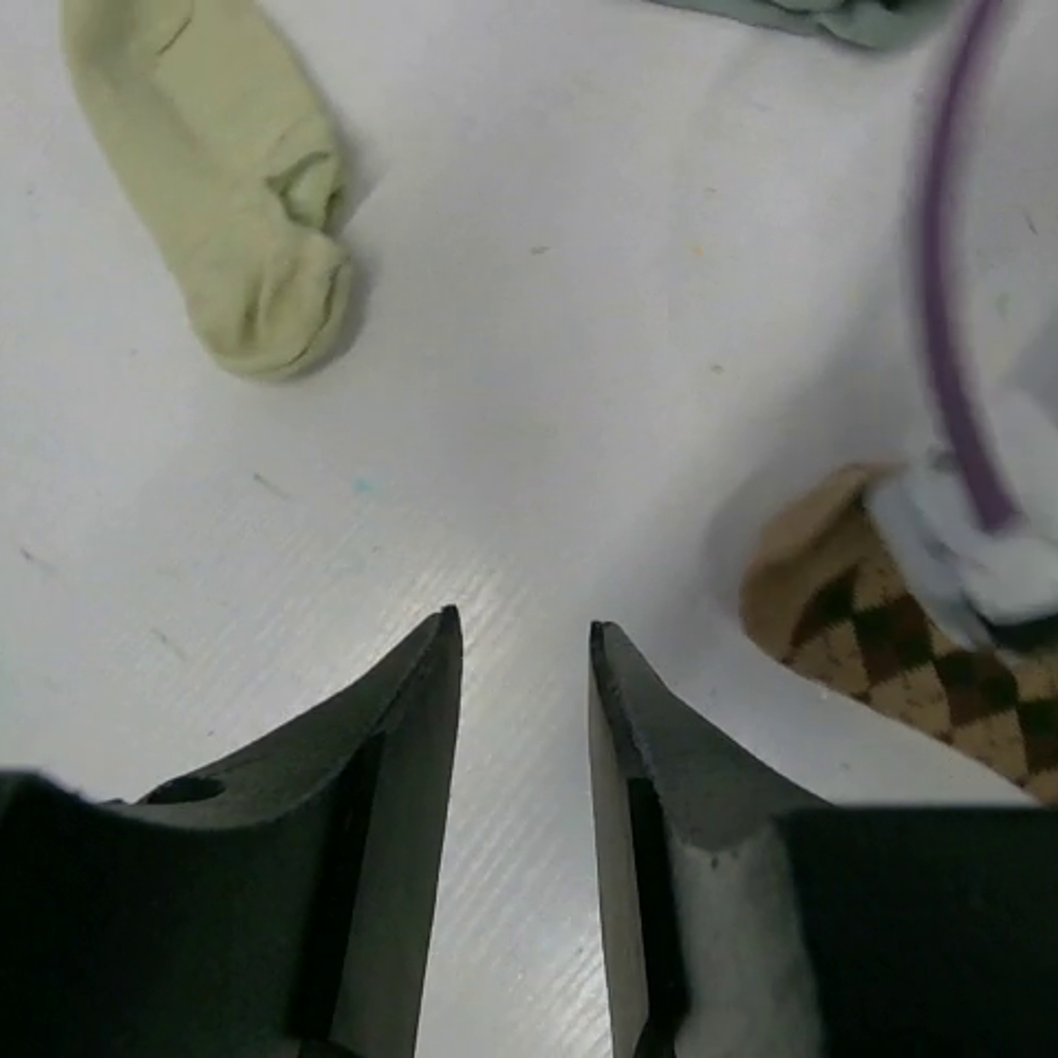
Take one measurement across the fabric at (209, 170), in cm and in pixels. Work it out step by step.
Real size: about 7.3 cm
Edges: (135, 209), (324, 112)
Size in the image = sqrt((324 - 135)^2 + (209 - 112)^2) = 212 px
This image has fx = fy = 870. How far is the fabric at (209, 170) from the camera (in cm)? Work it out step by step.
Distance = focal length * real size / size in the image = 870 * 7.3 / 212 = 30.0 cm
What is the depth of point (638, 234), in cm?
30.5
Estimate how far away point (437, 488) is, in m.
0.301
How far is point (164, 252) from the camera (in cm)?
30.0
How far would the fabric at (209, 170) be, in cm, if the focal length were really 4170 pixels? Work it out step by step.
Distance = focal length * real size / size in the image = 4170 * 7.3 / 212 = 143.6 cm
